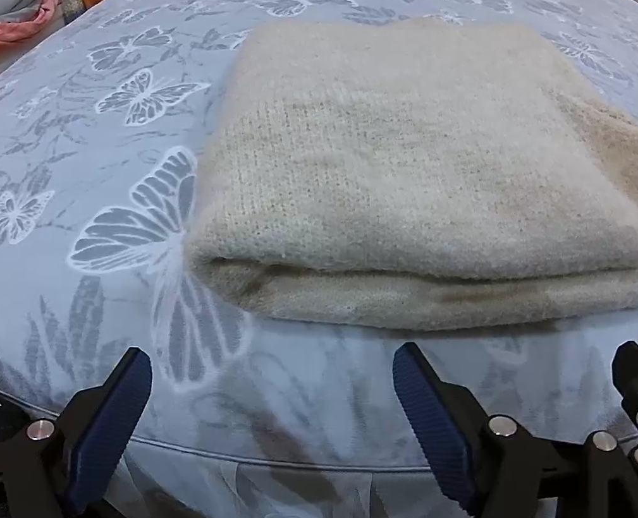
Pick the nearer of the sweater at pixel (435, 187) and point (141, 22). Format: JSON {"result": "sweater at pixel (435, 187)"}
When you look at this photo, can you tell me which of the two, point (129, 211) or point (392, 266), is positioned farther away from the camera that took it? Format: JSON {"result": "point (129, 211)"}
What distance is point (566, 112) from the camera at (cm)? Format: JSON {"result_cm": 16.0}
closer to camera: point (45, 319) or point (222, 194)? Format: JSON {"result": "point (222, 194)"}
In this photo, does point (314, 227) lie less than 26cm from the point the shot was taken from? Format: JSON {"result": true}
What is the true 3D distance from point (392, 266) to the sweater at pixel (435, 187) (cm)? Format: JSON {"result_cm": 3.2}
